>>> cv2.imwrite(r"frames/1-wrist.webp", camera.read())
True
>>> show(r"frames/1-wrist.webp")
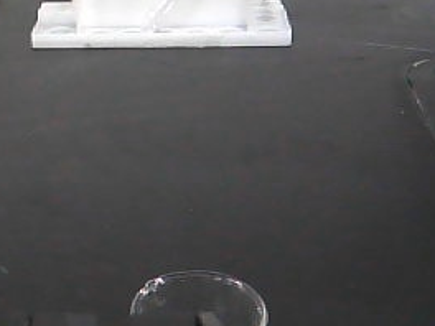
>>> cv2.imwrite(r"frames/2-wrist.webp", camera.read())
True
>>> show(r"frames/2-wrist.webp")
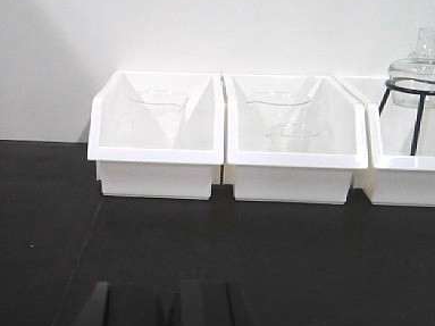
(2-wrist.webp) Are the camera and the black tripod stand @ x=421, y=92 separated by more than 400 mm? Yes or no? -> yes
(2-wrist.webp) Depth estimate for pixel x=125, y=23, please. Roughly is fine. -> Its depth is about 781 mm.
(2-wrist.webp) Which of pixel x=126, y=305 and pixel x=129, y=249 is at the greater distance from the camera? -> It's pixel x=129, y=249.
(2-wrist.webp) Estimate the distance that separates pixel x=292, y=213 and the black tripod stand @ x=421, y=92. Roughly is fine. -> It's about 203 mm.
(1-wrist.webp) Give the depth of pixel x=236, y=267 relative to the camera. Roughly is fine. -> Around 408 mm.
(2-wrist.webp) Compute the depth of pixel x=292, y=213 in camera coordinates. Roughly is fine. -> That's 628 mm.
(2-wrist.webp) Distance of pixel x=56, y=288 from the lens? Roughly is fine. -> Around 459 mm.
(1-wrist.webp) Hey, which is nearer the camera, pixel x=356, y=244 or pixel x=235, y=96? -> That's pixel x=356, y=244.
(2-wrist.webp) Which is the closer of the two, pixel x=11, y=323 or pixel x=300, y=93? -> It's pixel x=11, y=323.
